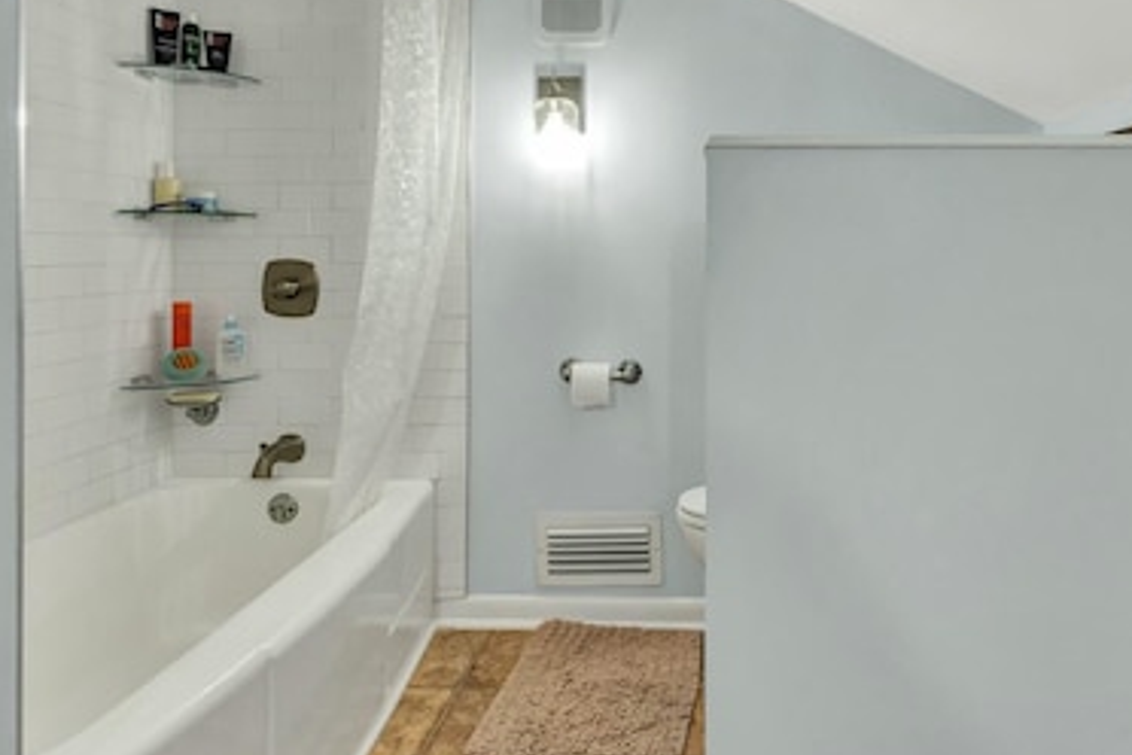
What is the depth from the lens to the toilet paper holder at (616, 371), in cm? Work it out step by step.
Opposite edges: (557, 370), (642, 372)
Real size across the view ~ 27.0 cm
Apparent size = sqrt((642 - 557)**2 + (372 - 370)**2) = 85 px
Focal length ~ 1010 px
Distance from the camera = focal length * real size / apparent size = 1010 * 27.0 / 85 = 320.8 cm
